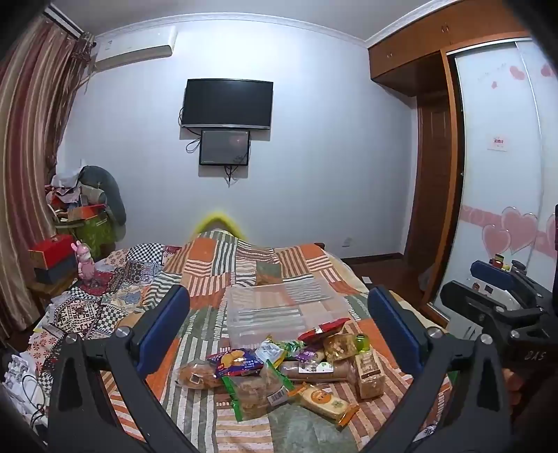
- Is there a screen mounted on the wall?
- Yes, a dark screen is mounted on the wall.
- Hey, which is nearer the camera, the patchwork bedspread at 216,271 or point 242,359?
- point 242,359
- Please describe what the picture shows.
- The picture shows a bedroom in which packaged snacks and a pale plastic basket rest on a patterned bedspread, with black and blue gripper parts visible in the foreground.
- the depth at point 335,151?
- 6 feet
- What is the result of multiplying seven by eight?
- Fifty-six
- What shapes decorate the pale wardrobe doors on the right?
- Pink hearts
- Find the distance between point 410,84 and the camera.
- 5 feet
